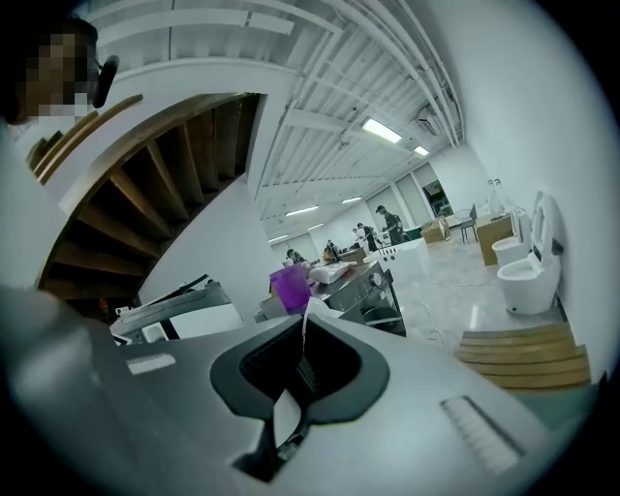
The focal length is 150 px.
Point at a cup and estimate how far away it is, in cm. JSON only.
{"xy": [290, 288], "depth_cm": 59.9}
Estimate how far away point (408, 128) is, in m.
2.119
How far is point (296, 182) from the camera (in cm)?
314.9
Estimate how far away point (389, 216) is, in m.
3.552
